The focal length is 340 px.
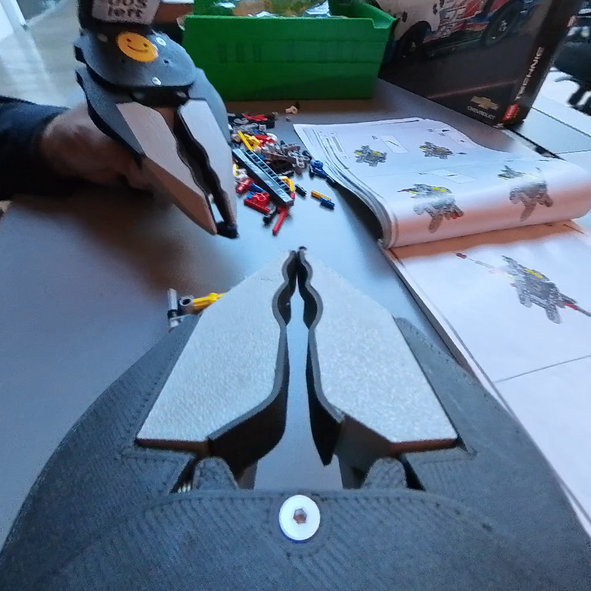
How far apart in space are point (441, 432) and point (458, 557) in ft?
0.074

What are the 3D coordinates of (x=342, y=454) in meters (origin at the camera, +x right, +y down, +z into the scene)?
(0.010, 0.034, 0.074)

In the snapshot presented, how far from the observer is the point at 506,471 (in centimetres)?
6.0

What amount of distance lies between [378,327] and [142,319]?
7.11 inches

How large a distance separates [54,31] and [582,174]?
560.6 cm

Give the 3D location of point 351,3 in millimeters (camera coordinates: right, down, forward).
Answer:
(101, -515, 580)

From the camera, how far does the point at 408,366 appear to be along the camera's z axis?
0.081 m

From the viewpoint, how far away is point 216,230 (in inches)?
8.94

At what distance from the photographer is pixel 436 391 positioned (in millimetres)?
75

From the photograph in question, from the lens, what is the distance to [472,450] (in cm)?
6.4

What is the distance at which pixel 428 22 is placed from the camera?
0.491m

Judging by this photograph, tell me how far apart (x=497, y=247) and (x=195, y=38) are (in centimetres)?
44.4

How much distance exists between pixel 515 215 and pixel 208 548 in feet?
1.037

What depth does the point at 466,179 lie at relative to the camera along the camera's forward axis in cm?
29.4

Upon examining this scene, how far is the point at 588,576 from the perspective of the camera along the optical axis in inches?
1.90

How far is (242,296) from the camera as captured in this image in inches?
4.12

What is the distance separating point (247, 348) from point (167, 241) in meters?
0.224

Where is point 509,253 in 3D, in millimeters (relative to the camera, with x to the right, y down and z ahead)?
(175, -34, 272)
